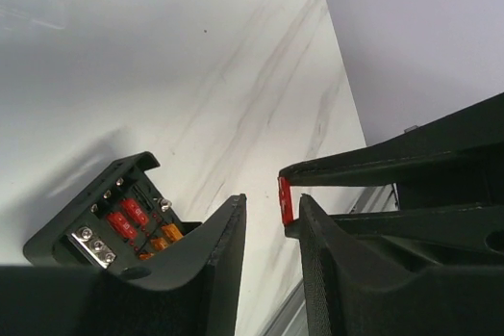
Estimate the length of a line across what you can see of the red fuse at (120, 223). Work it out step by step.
Real size ≈ 2.0 cm
Edge pixels: (110, 214), (134, 237)
Apparent size = √((134 - 110)² + (237 - 214)²) = 33 px
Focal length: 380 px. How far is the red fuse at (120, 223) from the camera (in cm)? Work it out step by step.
Depth = focal length × real size / apparent size = 380 × 2.0 / 33 = 23.0 cm
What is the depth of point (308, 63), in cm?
55.3
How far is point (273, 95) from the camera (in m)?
0.458
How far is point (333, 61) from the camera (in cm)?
63.2
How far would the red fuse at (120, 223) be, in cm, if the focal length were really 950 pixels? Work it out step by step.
Depth = focal length × real size / apparent size = 950 × 2.0 / 33 = 57.6 cm
